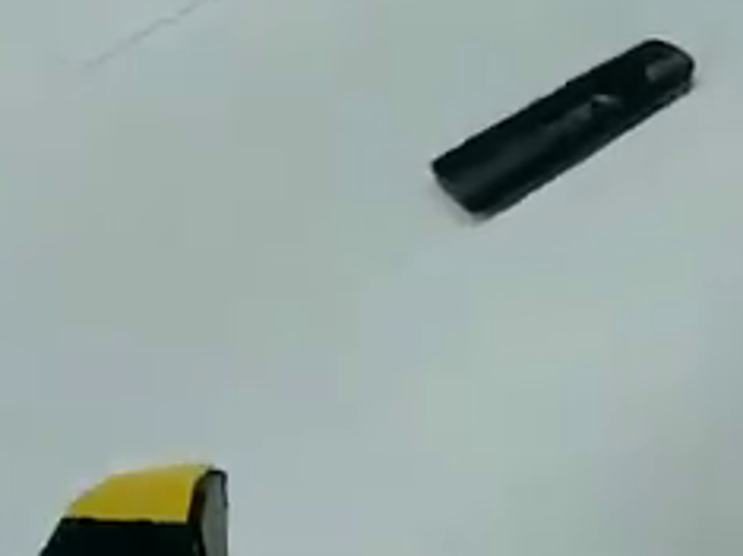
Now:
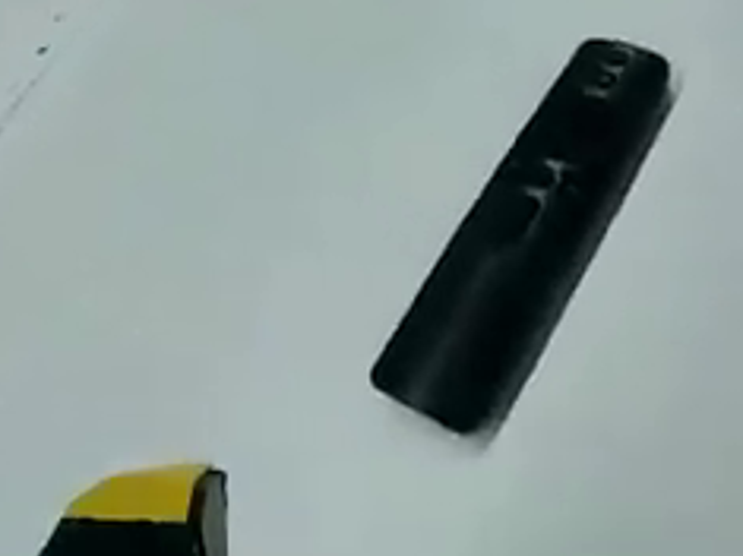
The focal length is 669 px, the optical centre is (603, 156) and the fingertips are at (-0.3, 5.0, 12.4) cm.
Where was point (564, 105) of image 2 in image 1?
[621, 67]
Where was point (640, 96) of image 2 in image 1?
[669, 79]
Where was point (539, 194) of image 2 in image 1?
[582, 109]
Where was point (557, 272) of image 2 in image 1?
[572, 149]
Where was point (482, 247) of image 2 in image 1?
[533, 121]
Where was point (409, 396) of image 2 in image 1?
[451, 184]
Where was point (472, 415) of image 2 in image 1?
[484, 202]
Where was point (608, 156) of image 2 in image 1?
[633, 103]
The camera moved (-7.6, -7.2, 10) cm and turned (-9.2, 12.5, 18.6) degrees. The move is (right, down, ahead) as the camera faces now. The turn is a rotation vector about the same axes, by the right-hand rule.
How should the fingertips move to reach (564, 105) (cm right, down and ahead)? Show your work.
In image 1: (621, 67)
Lens distortion: small
Without the rotation = (621, 67) rotated by (9.2, -12.5, -18.6) degrees = (424, -24)
Shift in x = 424 − 564 = -140 px
Pixels from centre = 424 − 603 = -179 px
Depth = (focal length × move right − pixels from centre × move ahead) / shift = (669 × (-7.6) − (-179) × 10) / (-140) = (-5084.4 − (-1790)) / (-140) = -3294.4 / (-140) = 23.5 cm
Right of the camera = (x − centre x) × depth / focal length = (564 − 603) × 23.5 / 669 = -1.4 cm
Down from the camera = (y − centre y) × depth / focal length = (105 − 156) × 23.5 / 669 = -1.8 cm
Offset = (right, down, depth) − fingertips = (-1.4, -1.8, 23.5) − (-0.3, 5.0, 12.4) = (-1.1, -6.8, 11.1) cm
Between the fingers? no
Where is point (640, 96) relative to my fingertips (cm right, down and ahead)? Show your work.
In image 1: (669, 79)
Lens distortion: small
Without the rotation = (669, 79) rotated by (9.2, -12.5, -18.6) degrees = (477, -26)
Shift in x = 477 − 640 = -163 px
Pixels from centre = 477 − 603 = -126 px
Depth = (focal length × move right − pixels from centre × move ahead) / shift = (669 × (-7.6) − (-126) × 10) / (-163) = (-5084.4 − (-1260)) / (-163) = -3824.4 / (-163) = 23.5 cm
Right of the camera = (x − centre x) × depth / focal length = (640 − 603) × 23.5 / 669 = 1.3 cm
Down from the camera = (y − centre y) × depth / focal length = (96 − 156) × 23.5 / 669 = -2.1 cm
Offset = (right, down, depth) − fingertips = (1.3, -2.1, 23.5) − (-0.3, 5.0, 12.4) = (1.6, -7.1, 11.1) cm
Between the fingers? no
